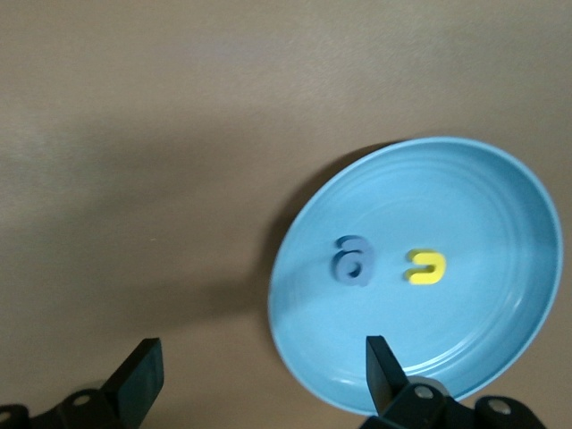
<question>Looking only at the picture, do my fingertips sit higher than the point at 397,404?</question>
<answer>Yes.</answer>
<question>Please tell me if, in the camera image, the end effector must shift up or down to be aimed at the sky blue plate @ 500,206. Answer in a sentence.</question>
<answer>The answer is up.</answer>
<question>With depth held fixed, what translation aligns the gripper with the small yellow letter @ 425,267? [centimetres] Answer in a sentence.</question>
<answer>Move 10.6 centimeters to the right and 1.6 centimeters up.</answer>
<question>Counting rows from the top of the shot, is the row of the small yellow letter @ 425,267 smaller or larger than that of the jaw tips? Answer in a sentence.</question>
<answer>The row number is smaller for the small yellow letter @ 425,267.</answer>
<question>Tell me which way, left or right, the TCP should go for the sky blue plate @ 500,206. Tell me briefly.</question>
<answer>Right.</answer>
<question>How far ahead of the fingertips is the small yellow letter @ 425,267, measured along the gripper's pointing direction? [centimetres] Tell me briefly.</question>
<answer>About 7.4 centimeters.</answer>
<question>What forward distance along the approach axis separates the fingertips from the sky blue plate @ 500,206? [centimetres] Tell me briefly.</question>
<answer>Estimated 7.2 centimeters.</answer>
